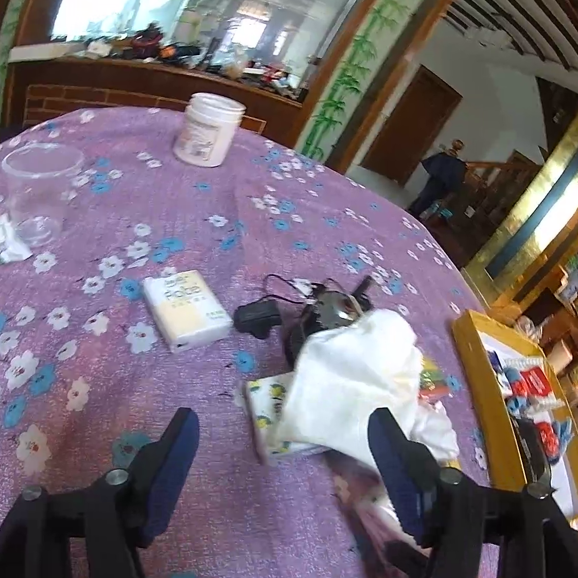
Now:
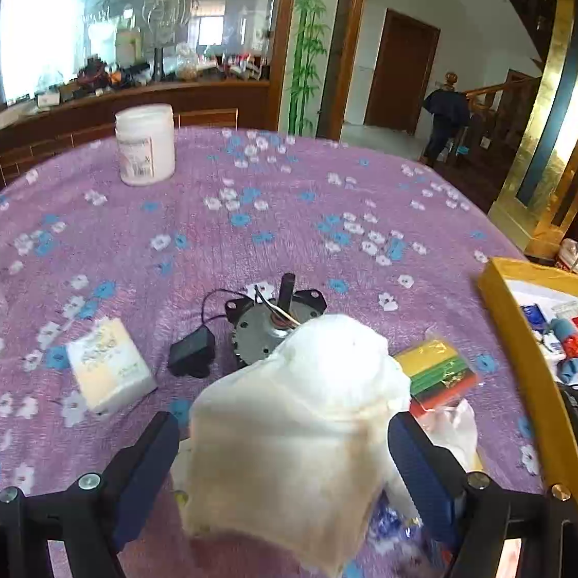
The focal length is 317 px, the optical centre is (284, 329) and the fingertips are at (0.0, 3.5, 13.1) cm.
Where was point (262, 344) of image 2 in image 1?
[333, 320]
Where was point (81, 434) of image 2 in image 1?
[150, 361]
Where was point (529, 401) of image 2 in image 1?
[481, 418]
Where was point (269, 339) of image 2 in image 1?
[338, 318]
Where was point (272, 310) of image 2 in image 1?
[345, 297]
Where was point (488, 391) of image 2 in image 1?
[453, 402]
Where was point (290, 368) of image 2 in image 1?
[367, 337]
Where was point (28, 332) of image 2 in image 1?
[86, 257]
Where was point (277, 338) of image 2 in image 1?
[343, 318]
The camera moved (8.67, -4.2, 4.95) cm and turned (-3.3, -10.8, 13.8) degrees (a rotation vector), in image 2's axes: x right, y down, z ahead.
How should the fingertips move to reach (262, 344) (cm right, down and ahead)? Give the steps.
Same point in image 1: (333, 320)
Lens distortion: small
Without the rotation = (333, 320) rotated by (3.3, 10.8, -13.8) degrees = (390, 281)
Parallax in x = 390 - 262 = 128 px
Pixels from centre = 390 - 284 = 106 px
Depth = (focal length * move right - pixels from centre * move ahead) / parallax = (317 * 8.67 - 106 * 4.95) / 128 = (2748.39 - 524.7) / 128 = 2223.69 / 128 = 17.4 cm
Right of the camera = (x - centre x) * depth / focal length = (262 - 284) * 17.4 / 317 = -1.2 cm
Down from the camera = (y - centre y) * depth / focal length = (344 - 329) * 17.4 / 317 = 0.8 cm
From the fingertips = (right, down, depth) - fingertips = (-1.2, 0.8, 17.4) - (0.0, 3.5, 13.1) = (-1.2, -2.7, 4.3) cm
Between the fingers? no
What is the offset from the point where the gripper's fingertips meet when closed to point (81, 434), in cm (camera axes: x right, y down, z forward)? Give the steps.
Same point in image 1: (150, 361)
Lens distortion: too large to triangulate
Depth ~ 16.8 cm
Right of the camera ~ -13.2 cm
Down from the camera ~ 6.9 cm
From the fingertips = (right, down, depth) - fingertips = (-13.2, 6.9, 16.8) - (0.0, 3.5, 13.1) = (-13.2, 3.4, 3.7) cm
Between the fingers? no
